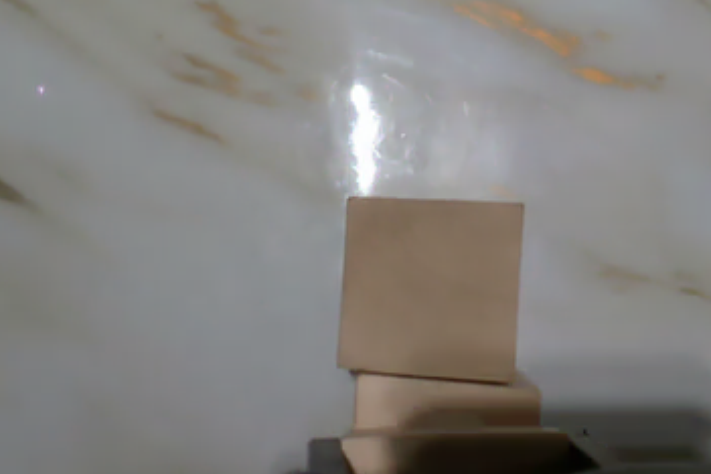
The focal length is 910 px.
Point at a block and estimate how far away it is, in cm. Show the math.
Pixel: (434, 250)
Endpoints: (426, 376), (434, 200)
Span in the image = √((434 - 426)² + (376 - 200)²) = 176 px
Physical span ≈ 4.8 cm
Distance from the camera = focal length × physical span / span in the image = 910 × 4.8 / 176 = 24.8 cm
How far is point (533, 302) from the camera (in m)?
0.294
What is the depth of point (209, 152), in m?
0.309
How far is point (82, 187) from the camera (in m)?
0.315
